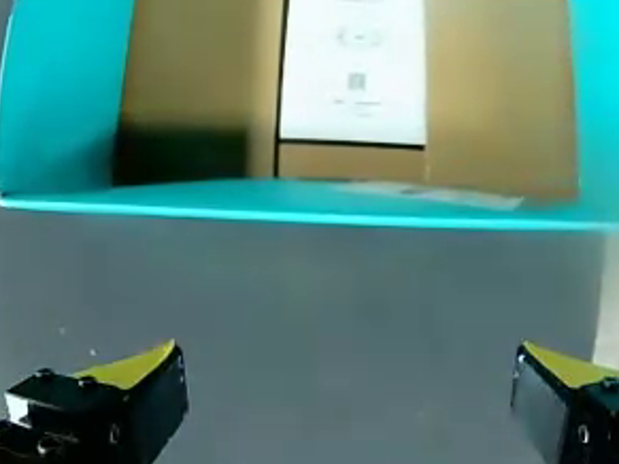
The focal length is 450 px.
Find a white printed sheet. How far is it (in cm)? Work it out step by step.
Pixel: (352, 50)
Endpoints: (285, 46), (423, 51)
Apparent size = sqrt((423 - 285)**2 + (51 - 46)**2) = 138 px
Real size ~ 11.1 cm
Depth = focal length * real size / apparent size = 450 * 11.1 / 138 = 36.2 cm
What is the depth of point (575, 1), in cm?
33.1
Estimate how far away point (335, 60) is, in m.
0.346
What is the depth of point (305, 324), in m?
0.351
